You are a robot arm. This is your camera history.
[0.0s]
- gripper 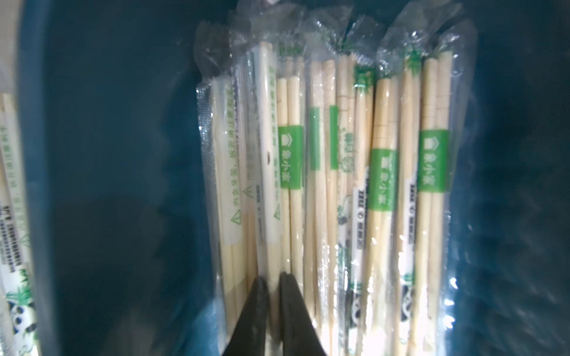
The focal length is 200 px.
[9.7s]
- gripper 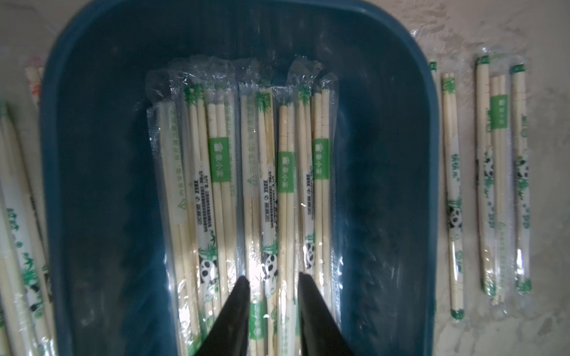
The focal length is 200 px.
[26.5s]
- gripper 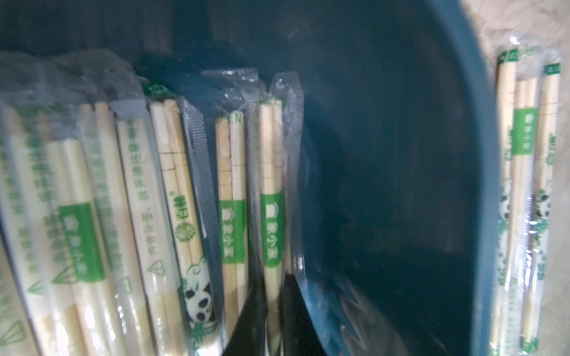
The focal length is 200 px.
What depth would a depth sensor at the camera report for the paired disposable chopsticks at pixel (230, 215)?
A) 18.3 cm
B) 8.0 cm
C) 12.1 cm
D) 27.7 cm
B
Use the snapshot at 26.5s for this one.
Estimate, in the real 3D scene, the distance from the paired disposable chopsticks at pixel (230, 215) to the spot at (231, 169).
1.8 cm
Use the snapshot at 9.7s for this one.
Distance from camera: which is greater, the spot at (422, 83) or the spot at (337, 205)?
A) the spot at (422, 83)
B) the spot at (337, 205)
B
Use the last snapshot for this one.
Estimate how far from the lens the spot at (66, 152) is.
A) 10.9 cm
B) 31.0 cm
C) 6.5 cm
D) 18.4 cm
C
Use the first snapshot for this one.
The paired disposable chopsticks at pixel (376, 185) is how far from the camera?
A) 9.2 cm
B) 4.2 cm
A
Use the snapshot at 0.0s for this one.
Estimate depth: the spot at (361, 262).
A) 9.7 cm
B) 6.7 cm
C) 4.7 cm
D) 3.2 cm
A
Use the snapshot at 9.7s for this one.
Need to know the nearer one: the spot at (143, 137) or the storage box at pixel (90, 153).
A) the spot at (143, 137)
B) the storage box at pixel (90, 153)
B
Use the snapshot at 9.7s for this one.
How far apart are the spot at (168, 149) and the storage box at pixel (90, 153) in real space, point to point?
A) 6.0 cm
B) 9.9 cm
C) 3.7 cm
C
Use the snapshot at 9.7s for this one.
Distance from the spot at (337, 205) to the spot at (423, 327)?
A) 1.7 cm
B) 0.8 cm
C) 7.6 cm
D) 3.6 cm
C
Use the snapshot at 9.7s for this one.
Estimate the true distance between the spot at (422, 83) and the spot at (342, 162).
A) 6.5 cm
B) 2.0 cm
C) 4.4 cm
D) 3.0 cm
A
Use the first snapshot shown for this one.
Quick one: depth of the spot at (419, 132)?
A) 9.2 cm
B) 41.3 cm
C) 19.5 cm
A
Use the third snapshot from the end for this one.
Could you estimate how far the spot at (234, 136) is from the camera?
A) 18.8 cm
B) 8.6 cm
B
